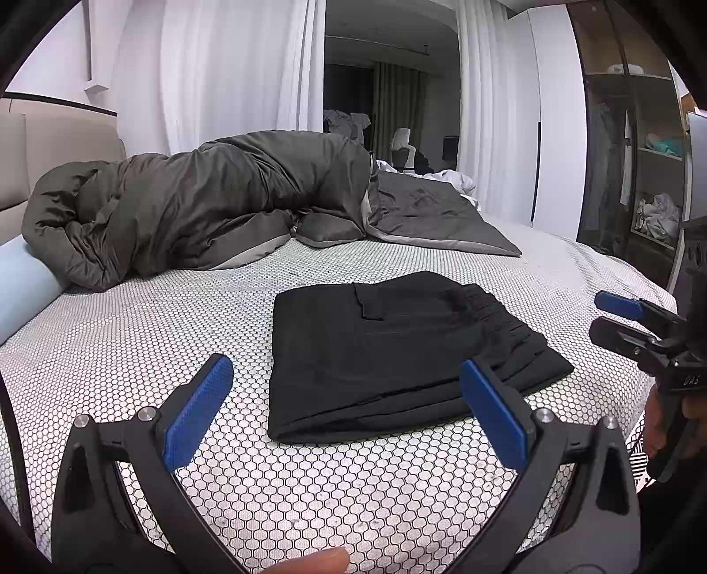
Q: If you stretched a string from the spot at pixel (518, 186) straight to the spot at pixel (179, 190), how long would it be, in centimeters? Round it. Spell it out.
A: Two hundred sixty-eight centimetres.
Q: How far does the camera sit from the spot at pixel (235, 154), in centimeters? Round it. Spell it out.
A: Seventy-seven centimetres.
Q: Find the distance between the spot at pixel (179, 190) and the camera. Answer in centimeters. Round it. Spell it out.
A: Sixty-one centimetres.
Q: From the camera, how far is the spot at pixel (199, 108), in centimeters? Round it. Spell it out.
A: One hundred sixty-one centimetres.
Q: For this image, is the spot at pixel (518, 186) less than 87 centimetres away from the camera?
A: No.
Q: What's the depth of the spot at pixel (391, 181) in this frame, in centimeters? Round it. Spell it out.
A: One hundred twenty-five centimetres.
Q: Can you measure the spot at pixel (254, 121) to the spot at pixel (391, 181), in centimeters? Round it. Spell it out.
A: One hundred forty-three centimetres.
